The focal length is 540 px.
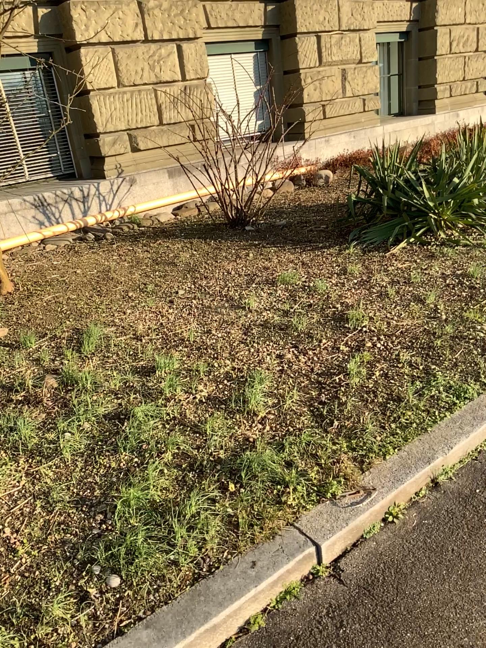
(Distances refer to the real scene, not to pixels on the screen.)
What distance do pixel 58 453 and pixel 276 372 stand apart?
1154 mm

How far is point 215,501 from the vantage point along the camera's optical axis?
200 cm

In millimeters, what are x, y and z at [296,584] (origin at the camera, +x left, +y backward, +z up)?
(-179, -1764, -881)

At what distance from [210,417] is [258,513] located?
24.9 inches

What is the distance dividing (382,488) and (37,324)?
8.36 feet

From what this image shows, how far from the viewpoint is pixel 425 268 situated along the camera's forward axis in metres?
4.13

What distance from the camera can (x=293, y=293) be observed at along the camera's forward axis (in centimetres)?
391

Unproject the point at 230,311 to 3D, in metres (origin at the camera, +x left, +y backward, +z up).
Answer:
(0.08, -3.70, 0.04)

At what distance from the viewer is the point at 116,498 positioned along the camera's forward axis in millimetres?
2066

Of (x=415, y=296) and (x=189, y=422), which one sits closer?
(x=189, y=422)

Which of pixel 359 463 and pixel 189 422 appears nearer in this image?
pixel 359 463

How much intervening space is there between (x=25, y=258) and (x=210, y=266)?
69.2 inches

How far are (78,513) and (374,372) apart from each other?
5.17 feet

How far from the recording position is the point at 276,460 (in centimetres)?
218

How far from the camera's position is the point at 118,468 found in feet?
7.36

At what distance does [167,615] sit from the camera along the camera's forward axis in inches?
63.2

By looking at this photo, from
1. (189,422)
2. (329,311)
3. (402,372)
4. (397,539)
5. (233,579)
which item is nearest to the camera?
(233,579)

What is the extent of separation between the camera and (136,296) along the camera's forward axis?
13.3ft

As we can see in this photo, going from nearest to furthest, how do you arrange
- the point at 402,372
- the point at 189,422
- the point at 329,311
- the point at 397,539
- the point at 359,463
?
the point at 397,539
the point at 359,463
the point at 189,422
the point at 402,372
the point at 329,311

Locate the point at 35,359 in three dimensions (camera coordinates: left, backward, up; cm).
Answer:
(121, -313, -25)

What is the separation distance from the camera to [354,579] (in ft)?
5.76

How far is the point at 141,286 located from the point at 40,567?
2.66 metres

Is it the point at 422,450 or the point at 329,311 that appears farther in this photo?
the point at 329,311
